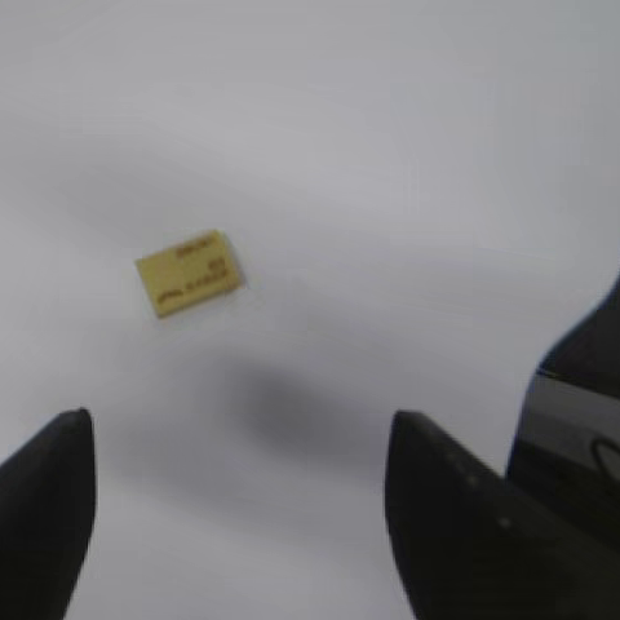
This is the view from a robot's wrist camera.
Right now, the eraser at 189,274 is 4.4 in from the gripper tips.
